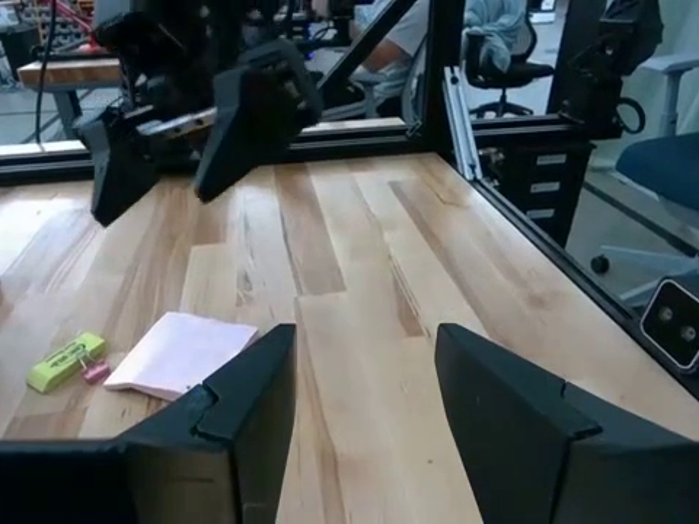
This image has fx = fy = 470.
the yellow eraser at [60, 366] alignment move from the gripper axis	Left: 189 millimetres; down: 112 millimetres.
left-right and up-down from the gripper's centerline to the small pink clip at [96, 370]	Left: 164 millimetres; down: 114 millimetres.
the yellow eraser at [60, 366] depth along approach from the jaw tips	170 millimetres.
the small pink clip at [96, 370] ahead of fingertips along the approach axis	169 millimetres.
